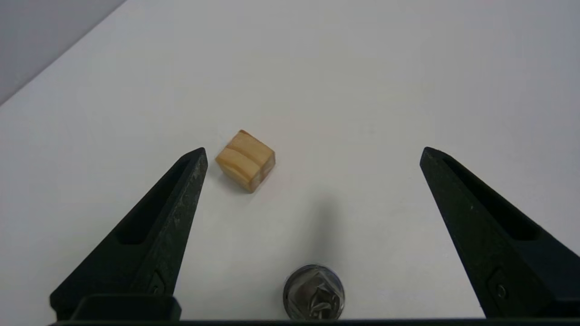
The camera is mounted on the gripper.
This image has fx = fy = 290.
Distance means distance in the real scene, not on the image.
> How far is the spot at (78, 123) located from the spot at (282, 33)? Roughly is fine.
The direct distance between the spot at (78, 123) and the spot at (282, 33) works out to 7 inches.
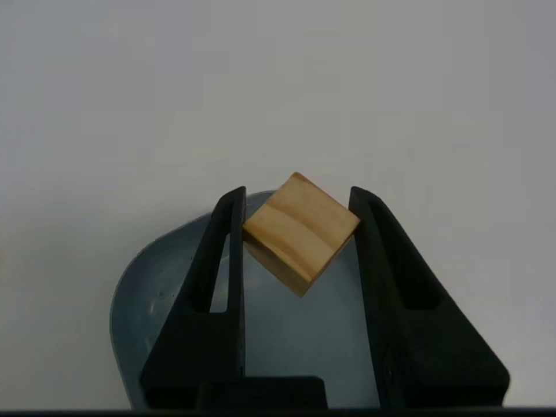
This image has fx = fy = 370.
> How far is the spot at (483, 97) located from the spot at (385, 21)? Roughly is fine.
The direct distance between the spot at (483, 97) and the spot at (385, 21) works out to 3 inches.
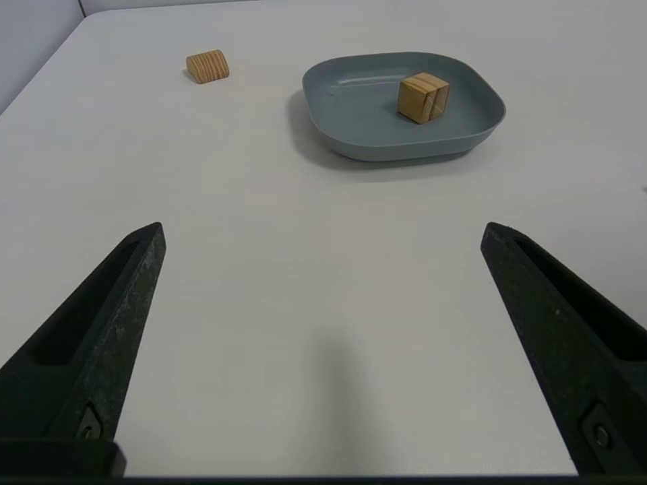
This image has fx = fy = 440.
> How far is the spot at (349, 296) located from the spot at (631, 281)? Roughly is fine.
The direct distance between the spot at (349, 296) and the spot at (631, 281) works out to 6 inches.
